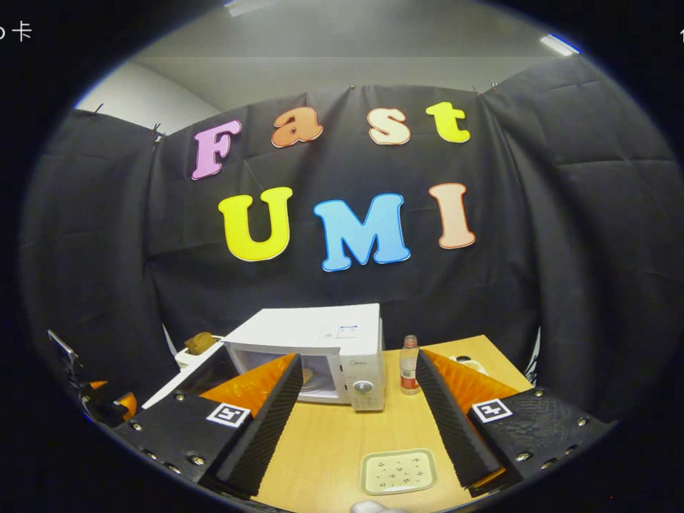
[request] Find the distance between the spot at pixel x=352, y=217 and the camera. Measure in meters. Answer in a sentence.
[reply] Measured from the camera, the spot at pixel x=352, y=217 is 0.845 meters away.
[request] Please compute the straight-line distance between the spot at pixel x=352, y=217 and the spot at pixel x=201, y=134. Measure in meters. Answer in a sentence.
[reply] The direct distance between the spot at pixel x=352, y=217 and the spot at pixel x=201, y=134 works out to 0.891 meters.
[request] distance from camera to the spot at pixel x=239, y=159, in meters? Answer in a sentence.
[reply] In camera coordinates, the spot at pixel x=239, y=159 has a depth of 0.825 meters.
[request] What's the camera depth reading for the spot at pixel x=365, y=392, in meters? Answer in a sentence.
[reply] By my estimate, the spot at pixel x=365, y=392 is 0.427 meters from the camera.
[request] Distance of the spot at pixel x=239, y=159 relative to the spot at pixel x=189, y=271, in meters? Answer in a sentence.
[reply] The direct distance between the spot at pixel x=189, y=271 and the spot at pixel x=239, y=159 works out to 0.589 meters.
